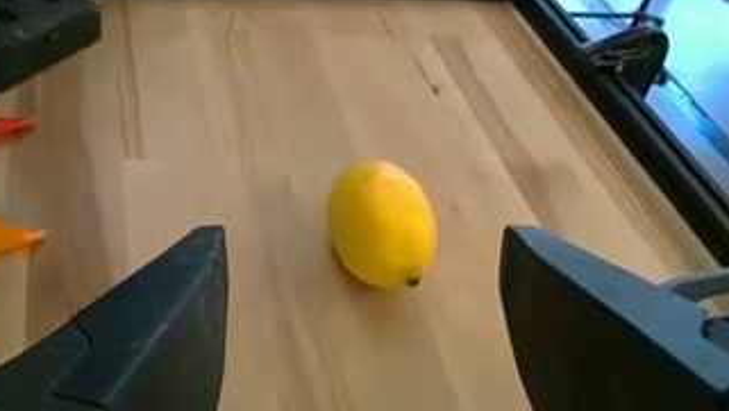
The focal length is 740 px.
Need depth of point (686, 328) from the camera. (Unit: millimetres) 77
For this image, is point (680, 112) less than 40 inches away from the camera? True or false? False
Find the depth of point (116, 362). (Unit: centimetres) 6
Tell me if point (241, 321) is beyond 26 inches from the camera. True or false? False
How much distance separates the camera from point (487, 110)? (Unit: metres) 0.49
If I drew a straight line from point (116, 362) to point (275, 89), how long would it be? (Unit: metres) 0.40
